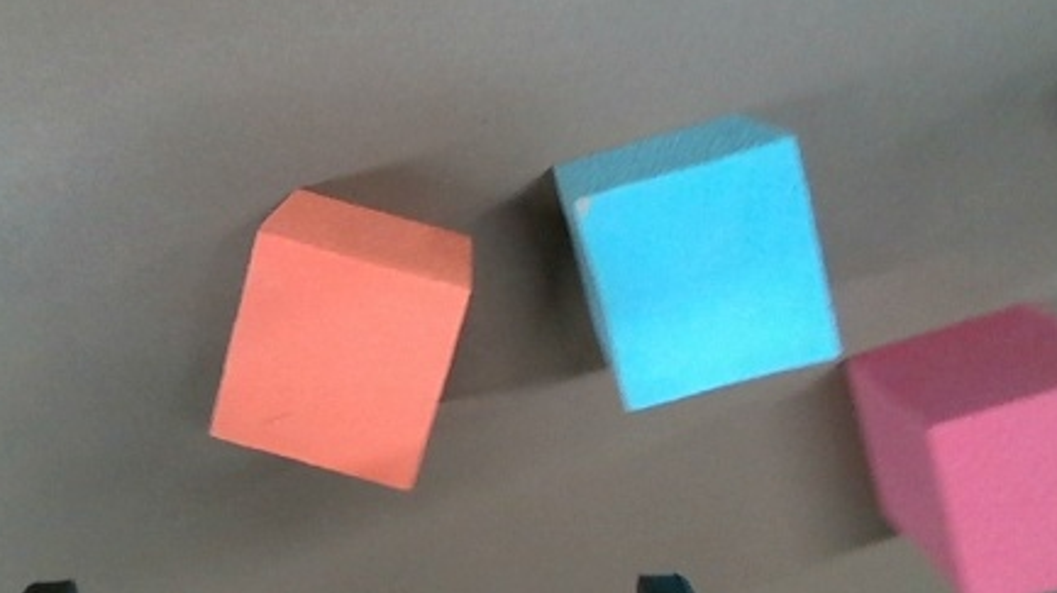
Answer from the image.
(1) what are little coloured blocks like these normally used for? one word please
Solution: playing
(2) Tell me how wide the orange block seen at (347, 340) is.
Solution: It's about 5.9 cm across.
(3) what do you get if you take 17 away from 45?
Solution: 45 minus 17 is 28.
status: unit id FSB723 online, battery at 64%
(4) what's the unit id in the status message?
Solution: the unit id is FSB723.
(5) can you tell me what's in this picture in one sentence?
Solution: three coloured cubes, one orange, one blue and one pink, are sitting on a plain grey surface, with two dark tips poking in at the bottom edge.
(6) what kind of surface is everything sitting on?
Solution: it's a plain, greyish surface.
